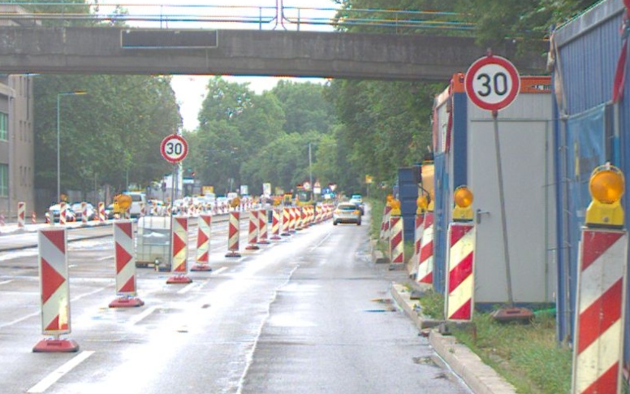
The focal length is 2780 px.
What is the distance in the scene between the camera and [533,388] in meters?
20.8

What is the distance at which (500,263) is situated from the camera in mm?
29600

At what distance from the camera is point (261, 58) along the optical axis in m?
70.8

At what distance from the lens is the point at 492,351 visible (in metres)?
25.8

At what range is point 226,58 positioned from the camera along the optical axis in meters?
70.8

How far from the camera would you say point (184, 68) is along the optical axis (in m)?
59.9

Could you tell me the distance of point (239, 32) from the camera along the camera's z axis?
70278 mm

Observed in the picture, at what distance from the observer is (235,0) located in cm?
7102
